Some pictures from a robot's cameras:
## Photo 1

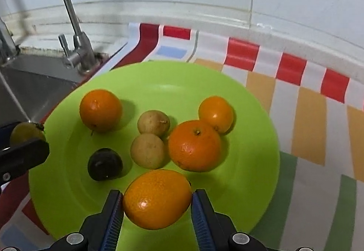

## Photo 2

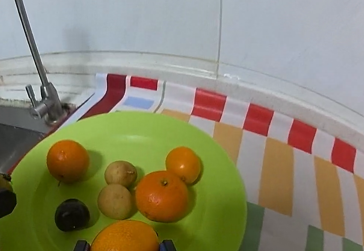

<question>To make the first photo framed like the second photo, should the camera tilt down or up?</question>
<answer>Up.</answer>
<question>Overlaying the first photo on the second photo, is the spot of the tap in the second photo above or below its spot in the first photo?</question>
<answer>Below.</answer>
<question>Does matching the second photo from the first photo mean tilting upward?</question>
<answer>Yes.</answer>
